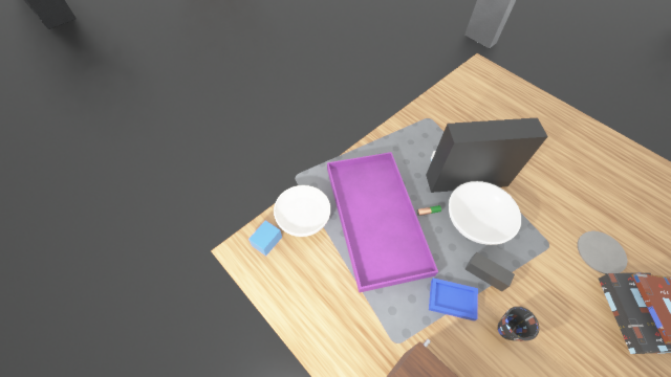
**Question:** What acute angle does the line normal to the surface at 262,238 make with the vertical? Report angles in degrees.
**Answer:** 1

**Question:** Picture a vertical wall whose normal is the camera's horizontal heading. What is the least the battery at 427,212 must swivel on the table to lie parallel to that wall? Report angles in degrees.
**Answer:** 12

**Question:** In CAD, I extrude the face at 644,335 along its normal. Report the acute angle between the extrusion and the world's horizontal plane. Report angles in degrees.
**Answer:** 89

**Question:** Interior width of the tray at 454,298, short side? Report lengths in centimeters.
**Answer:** 4.4

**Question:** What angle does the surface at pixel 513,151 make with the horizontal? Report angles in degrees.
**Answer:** 90

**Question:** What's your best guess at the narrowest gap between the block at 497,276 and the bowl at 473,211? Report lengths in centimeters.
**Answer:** 2.1

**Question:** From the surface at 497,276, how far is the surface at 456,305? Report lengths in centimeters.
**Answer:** 9.2

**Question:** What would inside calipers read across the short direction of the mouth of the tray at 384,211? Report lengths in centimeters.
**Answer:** 14.6

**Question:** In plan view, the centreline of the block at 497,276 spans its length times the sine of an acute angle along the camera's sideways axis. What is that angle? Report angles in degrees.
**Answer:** 56

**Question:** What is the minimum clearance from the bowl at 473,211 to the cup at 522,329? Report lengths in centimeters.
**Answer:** 12.1

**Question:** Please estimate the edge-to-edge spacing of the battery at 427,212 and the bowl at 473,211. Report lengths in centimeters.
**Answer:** 1.8

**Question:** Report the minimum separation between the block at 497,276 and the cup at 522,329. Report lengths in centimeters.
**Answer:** 4.2

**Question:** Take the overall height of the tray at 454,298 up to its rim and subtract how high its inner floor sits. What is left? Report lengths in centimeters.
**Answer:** 0.8

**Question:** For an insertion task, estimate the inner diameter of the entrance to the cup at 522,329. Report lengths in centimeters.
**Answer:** 4.8

